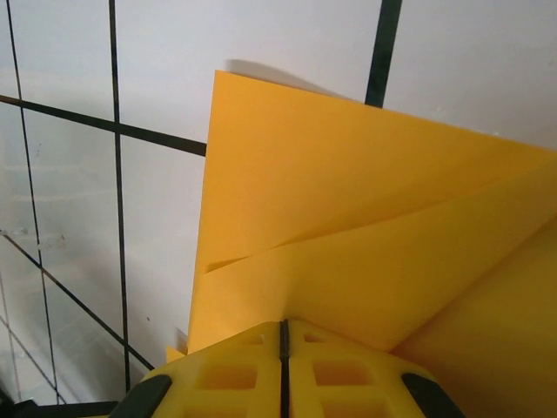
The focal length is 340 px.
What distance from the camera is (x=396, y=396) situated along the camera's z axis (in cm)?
5.6

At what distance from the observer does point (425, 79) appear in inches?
2.44

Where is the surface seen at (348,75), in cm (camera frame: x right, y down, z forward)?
(1.5, -2.8, 7.1)

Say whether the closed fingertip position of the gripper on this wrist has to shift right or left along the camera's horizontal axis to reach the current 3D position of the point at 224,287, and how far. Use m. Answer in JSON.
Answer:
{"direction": "left", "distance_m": 0.018}

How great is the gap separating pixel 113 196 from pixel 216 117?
0.237 ft

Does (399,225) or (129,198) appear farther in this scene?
(129,198)

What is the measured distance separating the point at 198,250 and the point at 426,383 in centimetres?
7.5

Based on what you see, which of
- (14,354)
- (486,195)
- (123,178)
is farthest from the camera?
(14,354)

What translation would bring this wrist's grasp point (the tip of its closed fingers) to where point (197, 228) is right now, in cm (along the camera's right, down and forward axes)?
(-2.8, -2.9, 1.8)

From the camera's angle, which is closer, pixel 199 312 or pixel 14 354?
pixel 199 312

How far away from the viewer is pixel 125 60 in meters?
0.12

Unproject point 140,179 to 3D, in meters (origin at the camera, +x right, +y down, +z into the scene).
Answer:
(-0.051, -0.012, 0.126)

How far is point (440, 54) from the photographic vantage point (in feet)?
0.20

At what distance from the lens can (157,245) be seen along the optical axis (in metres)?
0.13

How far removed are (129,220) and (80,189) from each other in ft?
0.14

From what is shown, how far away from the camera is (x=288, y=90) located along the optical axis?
0.08m

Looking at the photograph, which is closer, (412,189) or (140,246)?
(412,189)

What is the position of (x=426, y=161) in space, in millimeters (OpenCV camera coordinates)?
(27, -9, 64)

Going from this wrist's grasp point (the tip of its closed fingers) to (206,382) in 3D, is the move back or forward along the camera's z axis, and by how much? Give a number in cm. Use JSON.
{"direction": "back", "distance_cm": 2.7}

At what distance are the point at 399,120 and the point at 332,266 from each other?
1.34 inches

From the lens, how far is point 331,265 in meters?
0.08

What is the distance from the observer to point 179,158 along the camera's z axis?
0.11 meters

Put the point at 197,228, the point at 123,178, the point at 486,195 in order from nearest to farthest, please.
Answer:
the point at 486,195, the point at 197,228, the point at 123,178

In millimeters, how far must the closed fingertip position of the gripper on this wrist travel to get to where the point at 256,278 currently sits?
19

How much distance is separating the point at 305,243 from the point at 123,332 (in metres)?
0.12

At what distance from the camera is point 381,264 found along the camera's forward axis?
0.07m
